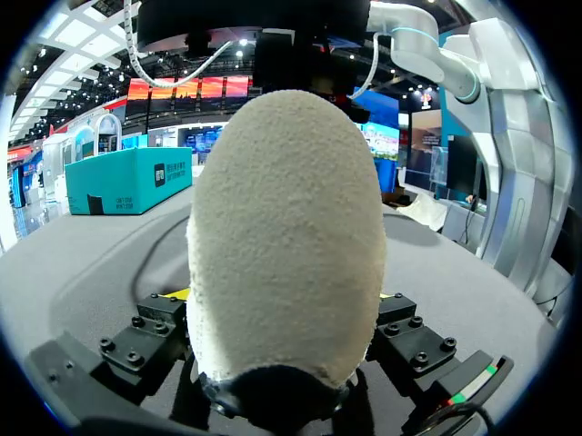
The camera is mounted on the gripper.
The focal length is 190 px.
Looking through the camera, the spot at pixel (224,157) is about 2.0 inches away.
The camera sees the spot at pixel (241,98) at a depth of 182.9 inches.
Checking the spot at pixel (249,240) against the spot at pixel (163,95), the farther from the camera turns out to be the spot at pixel (163,95).
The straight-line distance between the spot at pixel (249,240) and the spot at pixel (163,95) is 249.6 inches.
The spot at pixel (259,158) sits 1.9 inches from the camera.
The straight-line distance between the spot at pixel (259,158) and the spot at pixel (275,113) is 0.6 inches.
